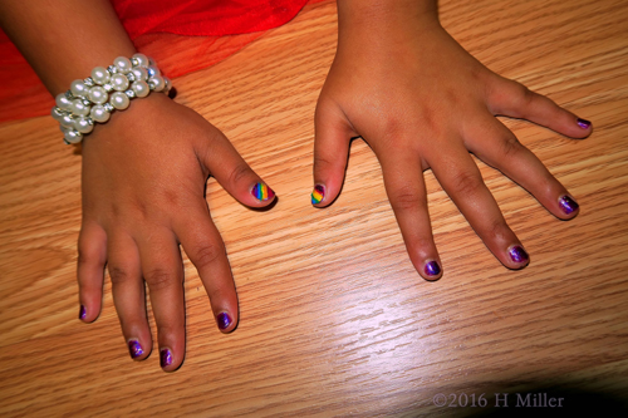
**Question:** I need the length of the stretch beaded bracelet near (106, 94). I need it in cm.
**Answer:** 5.2

**Question:** Can you tell how far the stretch beaded bracelet near (106, 94) is from the camera (cm)?
**Answer:** 21.1

